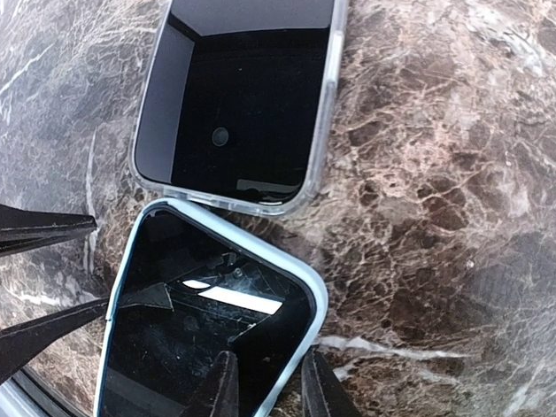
Of the pair the point at (514,70) and the point at (121,133), the one farther out is the point at (121,133).
distance from the point at (452,65) to the point at (225,7) is roughly 0.085 m
distance from the point at (493,395) to the point at (515,351) is roughly 0.019 m
Looking through the camera, the point at (515,351) is about 0.078 m away.
In camera coordinates, the point at (471,310) has a depth of 0.084 m.
From the look of it, the point at (452,65) is 0.084 m from the camera.
From the viewpoint of this photo, the point at (493,395) is 0.080 m away.
